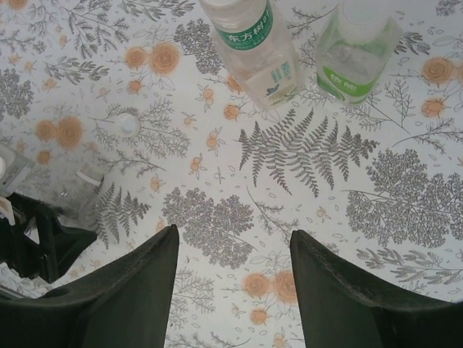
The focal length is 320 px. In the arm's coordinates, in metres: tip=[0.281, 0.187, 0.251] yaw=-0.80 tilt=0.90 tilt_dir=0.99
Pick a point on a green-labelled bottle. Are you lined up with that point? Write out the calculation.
Green-labelled bottle: at (355, 50)
Spot straight below the gripper: (290, 209)
Offset right in the picture ≈ 0.063 m
Offset up in the picture ≈ 0.123 m
Picture right, in the arm's axes = (cos(yaw), sin(yaw)) = (cos(-0.80), sin(-0.80)) = (0.697, -0.717)
Picture up, in the arm's axes = (-sin(yaw), cos(yaw)) = (0.717, 0.697)
Move = offset right · picture right + offset up · picture up = 0.063 · (0.697, -0.717) + 0.123 · (0.717, 0.697) = (0.132, 0.041) m
Goal = tip + move = (0.281, 0.187) + (0.132, 0.041) = (0.413, 0.228) m
Length of the move = √(0.132² + 0.041²) = 0.138 m
Lined up (within 0.02 m)? 0.138 ≥ 0.02, so no
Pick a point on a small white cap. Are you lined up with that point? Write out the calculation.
Small white cap: at (127, 121)
Spot straight below the gripper: (290, 209)
Offset right in the picture ≈ -0.211 m
Offset up in the picture ≈ 0.111 m
Picture right, in the arm's axes = (cos(yaw), sin(yaw)) = (cos(-0.80), sin(-0.80)) = (0.697, -0.717)
Picture up, in the arm's axes = (-sin(yaw), cos(yaw)) = (0.717, 0.697)
Move = offset right · picture right + offset up · picture up = -0.211 · (0.697, -0.717) + 0.111 · (0.717, 0.697) = (-0.067, 0.229) m
Goal = tip + move = (0.281, 0.187) + (-0.067, 0.229) = (0.214, 0.416) m
Length of the move = √((-0.067)² + 0.229²) = 0.239 m
Lined up (within 0.02 m)? 0.239 ≥ 0.02, so no
